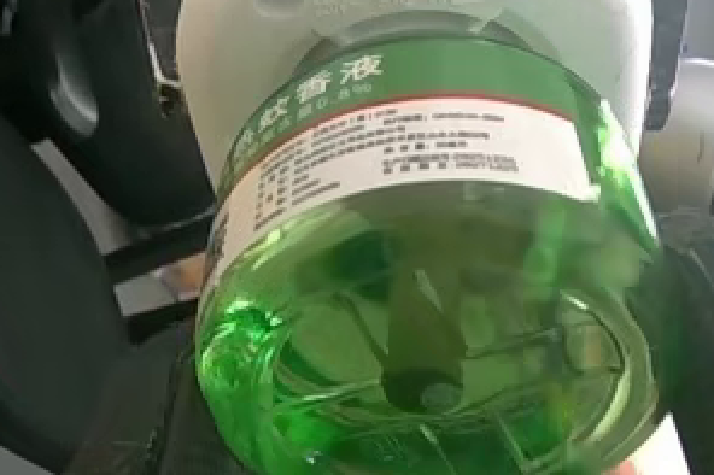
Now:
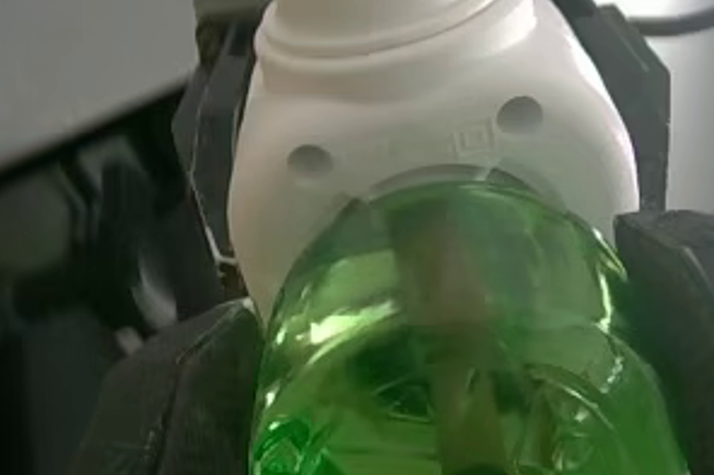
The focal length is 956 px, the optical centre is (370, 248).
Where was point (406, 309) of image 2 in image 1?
moved
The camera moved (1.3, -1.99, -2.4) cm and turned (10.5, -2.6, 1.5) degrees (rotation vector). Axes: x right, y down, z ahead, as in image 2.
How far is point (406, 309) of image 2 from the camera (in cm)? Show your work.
Same point in image 1: it moved, so can't triangulate
Depth ≈ 9.1 cm
